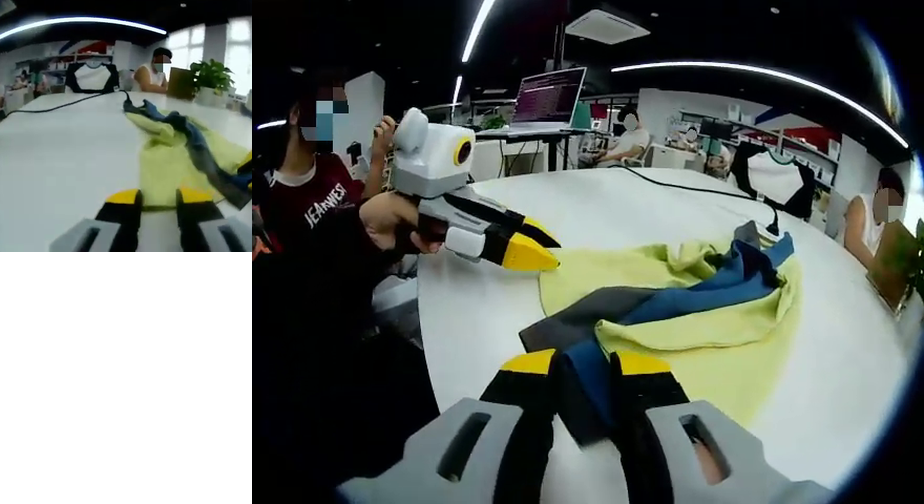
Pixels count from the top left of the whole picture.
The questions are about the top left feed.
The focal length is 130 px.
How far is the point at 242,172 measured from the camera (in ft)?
0.386

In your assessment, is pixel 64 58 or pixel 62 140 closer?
pixel 62 140

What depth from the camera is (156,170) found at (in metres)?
0.155

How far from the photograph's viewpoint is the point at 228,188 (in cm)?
10.4

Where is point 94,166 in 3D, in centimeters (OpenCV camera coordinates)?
(-4.2, 5.1, 16.5)

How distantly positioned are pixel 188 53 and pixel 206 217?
3.825m

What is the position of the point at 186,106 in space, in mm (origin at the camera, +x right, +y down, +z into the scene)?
(308, -102, 630)

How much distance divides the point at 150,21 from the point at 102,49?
2.200m

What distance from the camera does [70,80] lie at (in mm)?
990

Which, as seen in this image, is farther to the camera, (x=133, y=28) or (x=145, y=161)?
(x=133, y=28)

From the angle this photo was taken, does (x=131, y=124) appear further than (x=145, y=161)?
Yes

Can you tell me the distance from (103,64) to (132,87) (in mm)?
573

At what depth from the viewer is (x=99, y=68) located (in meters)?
1.107

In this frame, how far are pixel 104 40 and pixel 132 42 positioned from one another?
3.899ft

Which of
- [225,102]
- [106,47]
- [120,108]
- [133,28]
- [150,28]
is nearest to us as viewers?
[120,108]

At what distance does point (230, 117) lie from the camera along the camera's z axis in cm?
49.2

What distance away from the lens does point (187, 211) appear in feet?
0.230

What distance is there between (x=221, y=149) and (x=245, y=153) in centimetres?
5.9

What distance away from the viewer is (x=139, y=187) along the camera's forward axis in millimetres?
130

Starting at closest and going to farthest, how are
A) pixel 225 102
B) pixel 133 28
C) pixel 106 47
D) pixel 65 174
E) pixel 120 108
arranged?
pixel 65 174, pixel 120 108, pixel 225 102, pixel 133 28, pixel 106 47

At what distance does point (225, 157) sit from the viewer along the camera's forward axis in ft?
0.539

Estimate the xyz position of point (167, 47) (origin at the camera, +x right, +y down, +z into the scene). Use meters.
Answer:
(1.216, -2.639, 3.733)

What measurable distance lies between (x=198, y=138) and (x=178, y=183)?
0.335 ft
